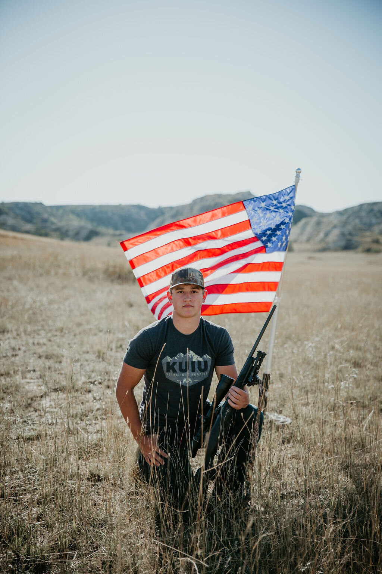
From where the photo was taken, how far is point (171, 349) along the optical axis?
2.69 meters

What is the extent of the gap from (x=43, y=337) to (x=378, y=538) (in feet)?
21.5

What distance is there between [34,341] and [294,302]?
27.7ft

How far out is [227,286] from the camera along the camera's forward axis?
372 cm

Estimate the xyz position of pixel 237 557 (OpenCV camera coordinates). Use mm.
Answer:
(302, 1752, 2072)

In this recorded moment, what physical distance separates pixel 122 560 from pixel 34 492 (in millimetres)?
1008

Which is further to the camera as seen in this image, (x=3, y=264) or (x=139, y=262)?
(x=3, y=264)

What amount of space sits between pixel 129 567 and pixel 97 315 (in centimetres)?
713

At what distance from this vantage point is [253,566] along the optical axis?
1845 mm

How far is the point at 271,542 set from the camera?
6.76 feet

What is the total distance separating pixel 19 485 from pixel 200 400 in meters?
1.59

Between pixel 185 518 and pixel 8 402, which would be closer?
pixel 185 518

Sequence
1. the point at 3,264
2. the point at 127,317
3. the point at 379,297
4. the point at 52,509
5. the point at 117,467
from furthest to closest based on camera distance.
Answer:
the point at 3,264 > the point at 379,297 > the point at 127,317 > the point at 117,467 > the point at 52,509

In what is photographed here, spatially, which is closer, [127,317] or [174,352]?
[174,352]

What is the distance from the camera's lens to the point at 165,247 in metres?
3.72

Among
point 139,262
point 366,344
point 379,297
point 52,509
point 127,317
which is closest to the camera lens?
point 52,509

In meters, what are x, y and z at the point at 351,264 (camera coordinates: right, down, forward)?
(22.46, -3.15, 44.53)

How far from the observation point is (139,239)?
369cm

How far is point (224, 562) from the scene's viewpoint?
6.68 ft

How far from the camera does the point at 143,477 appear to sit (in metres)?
2.56

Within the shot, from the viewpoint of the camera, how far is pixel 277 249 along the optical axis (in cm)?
361

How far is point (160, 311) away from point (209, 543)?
2.10 metres

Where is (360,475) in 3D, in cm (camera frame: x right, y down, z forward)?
(146, 162, 274)
